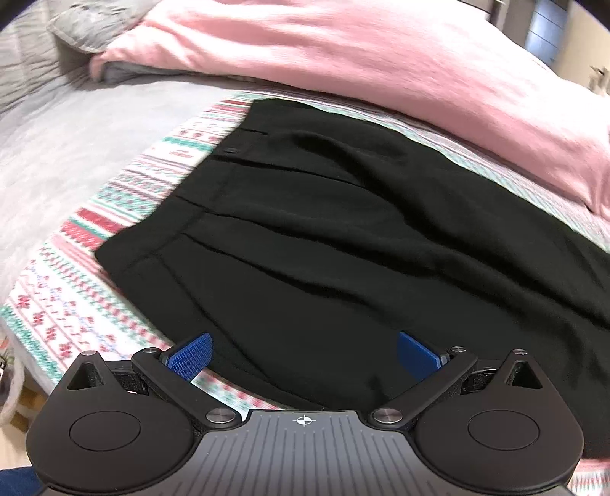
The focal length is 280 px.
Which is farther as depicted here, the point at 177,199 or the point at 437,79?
the point at 437,79

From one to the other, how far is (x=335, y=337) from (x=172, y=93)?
55.7 centimetres

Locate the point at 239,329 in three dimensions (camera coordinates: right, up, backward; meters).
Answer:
(-0.047, -0.048, -0.189)

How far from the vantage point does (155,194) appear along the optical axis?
272 millimetres

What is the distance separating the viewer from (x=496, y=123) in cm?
34.8

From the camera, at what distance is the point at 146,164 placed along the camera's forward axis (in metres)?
0.304

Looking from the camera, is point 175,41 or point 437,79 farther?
point 175,41

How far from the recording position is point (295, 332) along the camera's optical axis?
193 mm

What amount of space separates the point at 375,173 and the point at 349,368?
0.629 feet

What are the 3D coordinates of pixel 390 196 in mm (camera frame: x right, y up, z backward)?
(83, 64, -269)

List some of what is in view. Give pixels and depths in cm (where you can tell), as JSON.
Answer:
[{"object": "bed", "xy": [57, 298]}, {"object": "pants", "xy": [343, 229], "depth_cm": 24.3}, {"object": "sheet", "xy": [76, 290], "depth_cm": 19.4}]

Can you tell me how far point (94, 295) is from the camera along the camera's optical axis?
7.63 inches

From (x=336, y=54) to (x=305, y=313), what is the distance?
1.404ft

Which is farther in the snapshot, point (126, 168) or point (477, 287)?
point (126, 168)

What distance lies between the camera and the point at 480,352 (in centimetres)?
18.8

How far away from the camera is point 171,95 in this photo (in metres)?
0.446

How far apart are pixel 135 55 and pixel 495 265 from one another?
830mm

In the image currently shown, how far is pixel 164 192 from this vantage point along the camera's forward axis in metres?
0.274
